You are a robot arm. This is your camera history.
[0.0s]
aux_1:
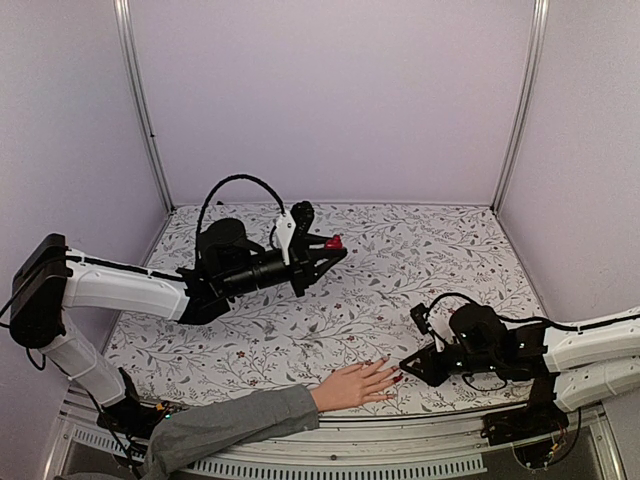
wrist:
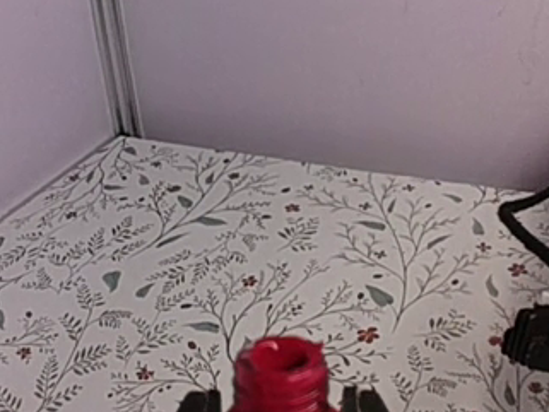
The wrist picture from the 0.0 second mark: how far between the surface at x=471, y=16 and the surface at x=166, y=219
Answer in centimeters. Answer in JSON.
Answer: {"result_cm": 41.1}
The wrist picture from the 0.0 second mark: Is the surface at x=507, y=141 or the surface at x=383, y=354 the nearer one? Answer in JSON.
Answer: {"result": "surface at x=383, y=354"}
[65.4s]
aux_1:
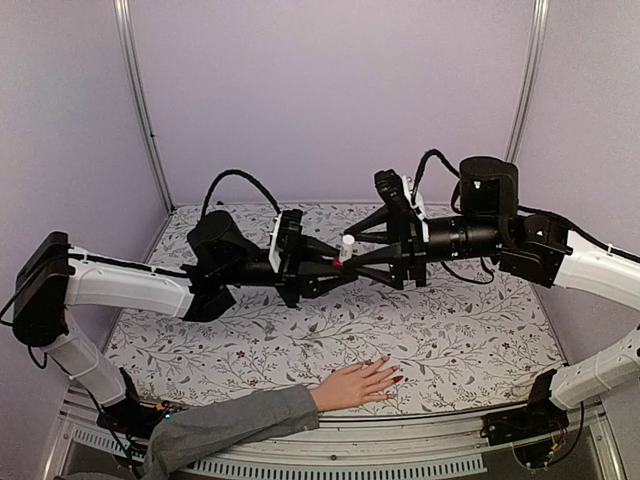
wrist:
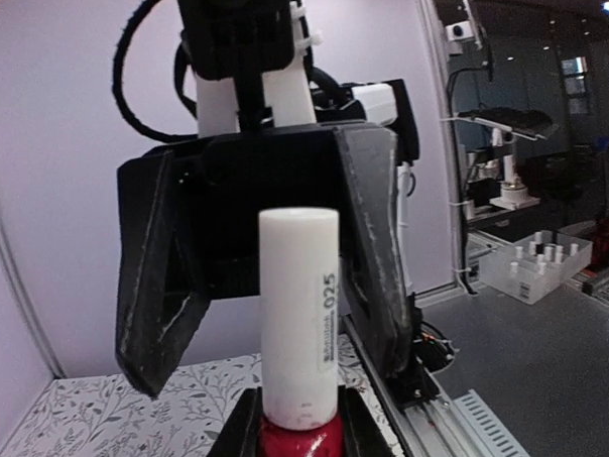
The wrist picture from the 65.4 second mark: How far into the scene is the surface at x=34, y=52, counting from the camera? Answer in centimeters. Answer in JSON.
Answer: {"result_cm": 51.5}
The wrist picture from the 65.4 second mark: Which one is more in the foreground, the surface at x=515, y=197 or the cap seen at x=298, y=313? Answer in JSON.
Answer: {"result": "cap seen at x=298, y=313"}
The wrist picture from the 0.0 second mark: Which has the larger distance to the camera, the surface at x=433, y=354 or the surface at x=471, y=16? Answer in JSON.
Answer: {"result": "surface at x=471, y=16"}
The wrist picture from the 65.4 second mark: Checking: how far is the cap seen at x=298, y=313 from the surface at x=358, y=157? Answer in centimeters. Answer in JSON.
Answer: {"result_cm": 6.2}
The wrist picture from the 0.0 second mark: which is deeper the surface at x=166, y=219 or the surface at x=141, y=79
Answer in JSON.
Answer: {"result": "surface at x=141, y=79"}
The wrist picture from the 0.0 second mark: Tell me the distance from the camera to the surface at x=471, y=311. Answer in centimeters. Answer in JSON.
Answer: {"result_cm": 47.6}
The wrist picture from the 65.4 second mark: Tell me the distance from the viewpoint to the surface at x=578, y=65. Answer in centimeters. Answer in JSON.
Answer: {"result_cm": 313.5}
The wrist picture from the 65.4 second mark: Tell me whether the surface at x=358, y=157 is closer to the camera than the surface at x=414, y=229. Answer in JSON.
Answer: {"result": true}
